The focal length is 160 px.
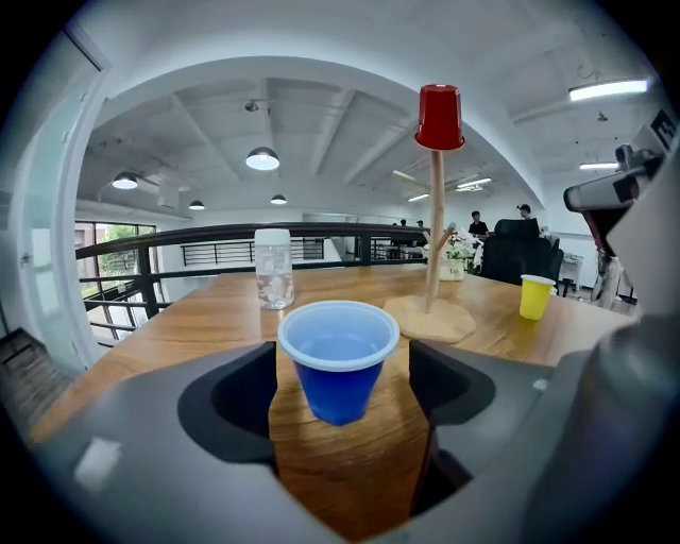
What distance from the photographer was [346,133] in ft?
10.96

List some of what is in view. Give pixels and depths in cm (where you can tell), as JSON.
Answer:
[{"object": "clear glass", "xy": [273, 269]}, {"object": "red cup", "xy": [438, 117]}, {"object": "yellow cup", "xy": [534, 296]}, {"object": "blue cup", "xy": [337, 362]}, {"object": "wooden mug tree", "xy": [430, 316], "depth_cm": 23.2}]

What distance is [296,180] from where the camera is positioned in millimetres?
5650

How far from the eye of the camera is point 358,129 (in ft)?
10.35

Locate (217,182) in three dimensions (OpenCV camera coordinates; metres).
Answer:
(-4.496, -3.068, 4.516)

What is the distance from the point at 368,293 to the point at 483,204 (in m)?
6.88

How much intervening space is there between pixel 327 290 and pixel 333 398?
330mm

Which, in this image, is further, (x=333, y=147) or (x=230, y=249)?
(x=230, y=249)

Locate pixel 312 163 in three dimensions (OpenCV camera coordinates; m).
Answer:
(-0.978, -3.521, 4.818)

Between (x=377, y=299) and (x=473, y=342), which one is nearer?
(x=473, y=342)

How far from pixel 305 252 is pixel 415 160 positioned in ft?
17.86

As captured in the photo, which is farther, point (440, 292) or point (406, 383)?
point (440, 292)

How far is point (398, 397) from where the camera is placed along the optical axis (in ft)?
0.36

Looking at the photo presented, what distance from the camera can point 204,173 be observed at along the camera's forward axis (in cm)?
376.2

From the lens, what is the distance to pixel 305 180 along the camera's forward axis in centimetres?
575.4

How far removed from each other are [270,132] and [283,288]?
412.9 centimetres

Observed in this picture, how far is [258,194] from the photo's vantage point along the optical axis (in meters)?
5.37

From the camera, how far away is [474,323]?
20.0cm
